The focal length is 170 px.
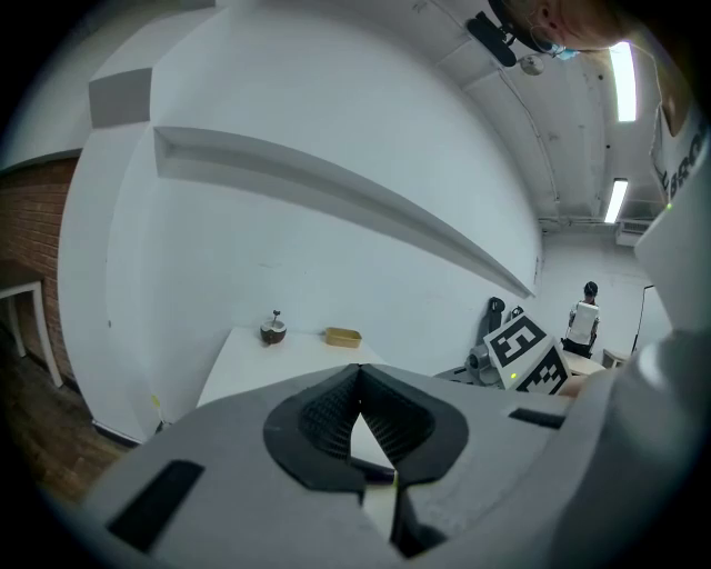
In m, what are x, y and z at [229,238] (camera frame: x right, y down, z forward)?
(-0.531, -0.185, 0.579)

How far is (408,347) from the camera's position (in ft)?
3.638

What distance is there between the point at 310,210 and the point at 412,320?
905 mm

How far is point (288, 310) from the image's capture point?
73.1cm

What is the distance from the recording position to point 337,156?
57.0 cm

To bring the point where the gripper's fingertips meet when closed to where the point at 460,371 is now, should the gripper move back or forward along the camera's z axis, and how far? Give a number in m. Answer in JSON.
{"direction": "forward", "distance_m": 0.080}

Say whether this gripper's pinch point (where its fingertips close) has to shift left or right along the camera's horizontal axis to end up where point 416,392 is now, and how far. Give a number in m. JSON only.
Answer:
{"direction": "right", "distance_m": 0.019}

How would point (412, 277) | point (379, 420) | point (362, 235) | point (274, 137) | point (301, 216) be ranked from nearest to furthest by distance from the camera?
point (379, 420) → point (274, 137) → point (301, 216) → point (362, 235) → point (412, 277)

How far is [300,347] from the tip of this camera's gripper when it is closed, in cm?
62.4

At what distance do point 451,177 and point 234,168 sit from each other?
1.183 m

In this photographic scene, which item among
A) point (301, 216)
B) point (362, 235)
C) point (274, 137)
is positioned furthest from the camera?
point (362, 235)

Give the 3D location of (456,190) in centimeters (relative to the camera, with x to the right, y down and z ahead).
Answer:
(63.1, -59.8, 90.8)

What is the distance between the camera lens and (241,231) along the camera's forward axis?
597mm

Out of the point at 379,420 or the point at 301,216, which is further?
the point at 301,216

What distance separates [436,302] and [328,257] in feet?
2.806

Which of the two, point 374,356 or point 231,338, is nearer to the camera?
point 231,338

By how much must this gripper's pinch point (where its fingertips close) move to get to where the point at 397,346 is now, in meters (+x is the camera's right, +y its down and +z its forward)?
(0.252, 0.368, 0.950)

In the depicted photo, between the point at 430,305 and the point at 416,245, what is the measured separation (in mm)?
447

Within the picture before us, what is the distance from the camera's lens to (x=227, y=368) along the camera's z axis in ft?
1.233

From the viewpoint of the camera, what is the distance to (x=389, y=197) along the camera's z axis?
0.764m

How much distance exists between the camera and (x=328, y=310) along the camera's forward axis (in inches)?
32.15

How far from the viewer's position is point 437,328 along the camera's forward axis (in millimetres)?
1221

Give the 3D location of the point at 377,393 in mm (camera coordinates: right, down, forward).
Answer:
(11, 63, 84)

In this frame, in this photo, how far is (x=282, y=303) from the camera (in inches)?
28.19

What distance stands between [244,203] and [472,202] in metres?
1.392

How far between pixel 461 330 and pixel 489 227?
962 millimetres

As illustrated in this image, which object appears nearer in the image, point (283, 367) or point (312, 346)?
point (283, 367)
